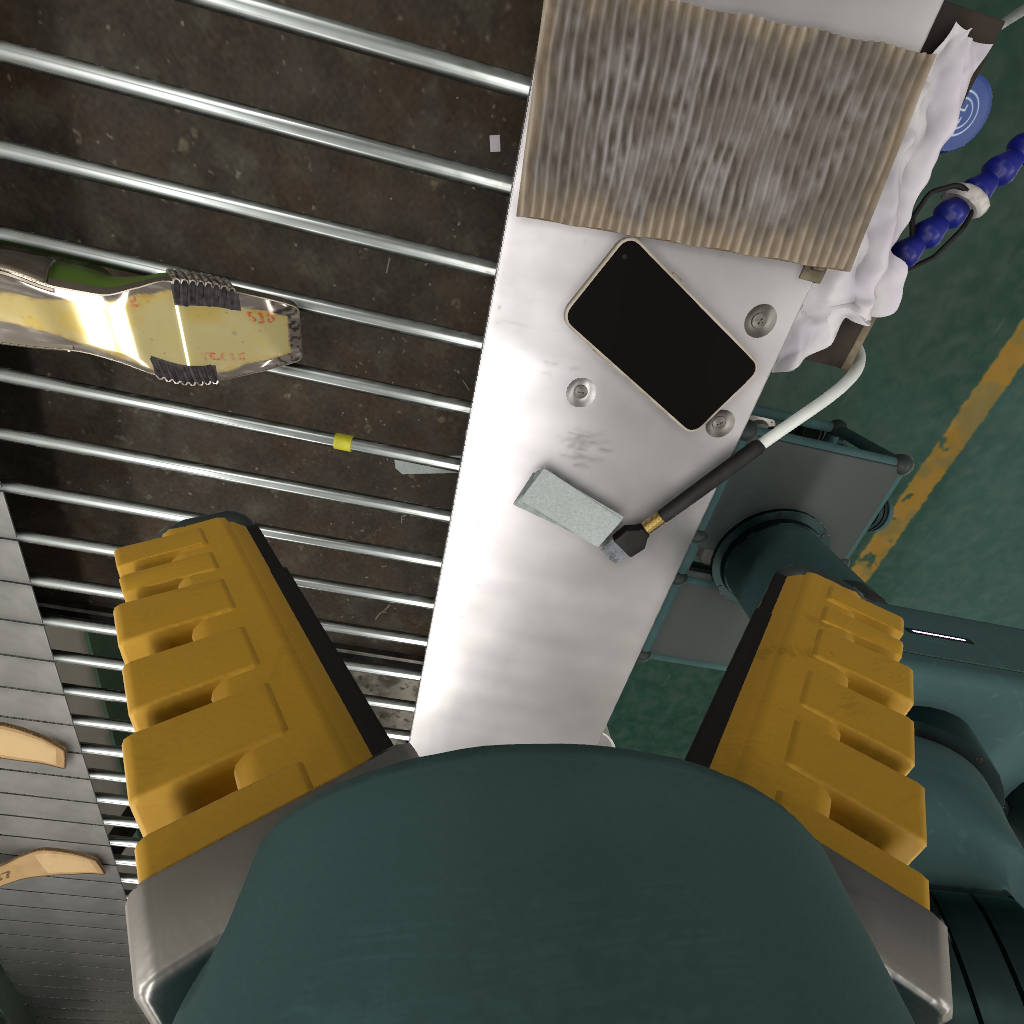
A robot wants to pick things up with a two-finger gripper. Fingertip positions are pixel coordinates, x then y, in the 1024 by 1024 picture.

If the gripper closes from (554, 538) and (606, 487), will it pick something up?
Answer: Yes

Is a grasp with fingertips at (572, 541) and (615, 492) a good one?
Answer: Yes

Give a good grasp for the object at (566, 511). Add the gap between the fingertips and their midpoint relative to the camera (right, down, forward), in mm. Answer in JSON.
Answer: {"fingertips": [[545, 530], [588, 480]], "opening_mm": 67, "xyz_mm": [52, -6, 477]}

